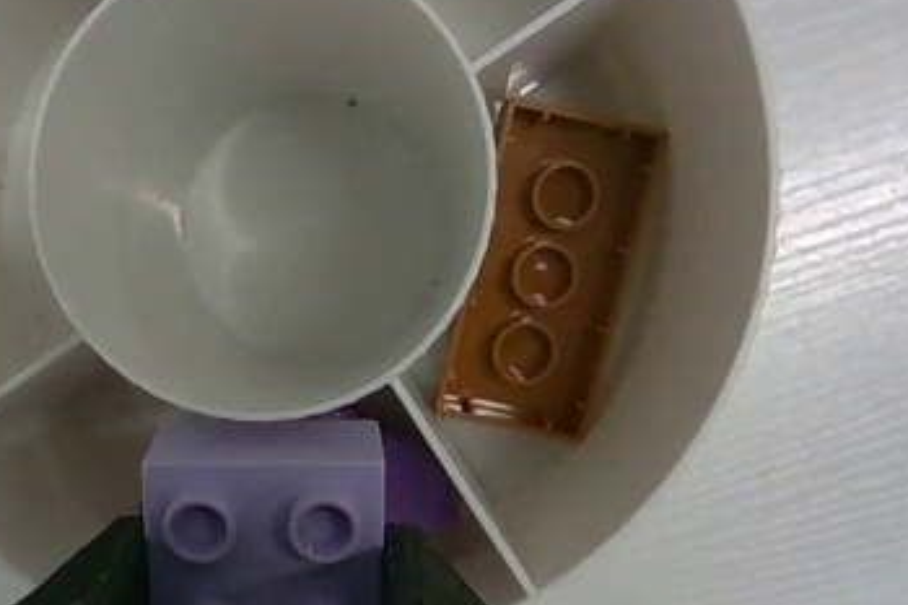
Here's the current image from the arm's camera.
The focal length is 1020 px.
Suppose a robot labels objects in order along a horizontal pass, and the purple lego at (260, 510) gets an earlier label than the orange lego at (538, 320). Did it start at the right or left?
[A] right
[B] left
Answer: B
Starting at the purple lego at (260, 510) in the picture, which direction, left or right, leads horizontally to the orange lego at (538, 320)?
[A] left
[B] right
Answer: B
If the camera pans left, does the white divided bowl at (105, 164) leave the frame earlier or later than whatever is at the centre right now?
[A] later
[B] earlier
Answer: A
